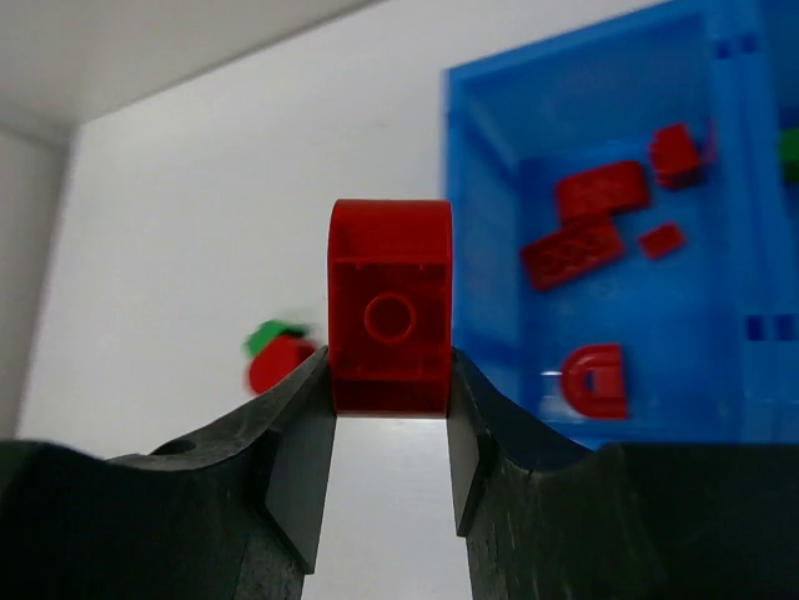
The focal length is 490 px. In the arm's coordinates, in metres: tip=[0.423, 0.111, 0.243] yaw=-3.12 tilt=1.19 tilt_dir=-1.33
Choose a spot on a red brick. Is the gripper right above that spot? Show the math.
Red brick: at (390, 301)
Spot straight below the gripper: (391, 359)
Error right in the image ≈ 0.013 m
Error up in the image ≈ 0.011 m
Image right, in the arm's axes = (cos(yaw), sin(yaw)) = (cos(-3.12), sin(-3.12)) = (-1.000, -0.022)
Image up, in the arm's axes = (-sin(yaw), cos(yaw)) = (0.022, -1.000)
Move = error right × image right + error up × image up = 0.013 × (-1.000, -0.022) + 0.011 × (0.022, -1.000) = (-0.013, -0.011) m
New position = tip + move = (0.423, 0.111) + (-0.013, -0.011) = (0.410, 0.100) m
Distance to move = √((-0.013)² + (-0.011)²) = 0.017 m
Lined up (within 0.02 m)? 0.017 < 0.02, so yes
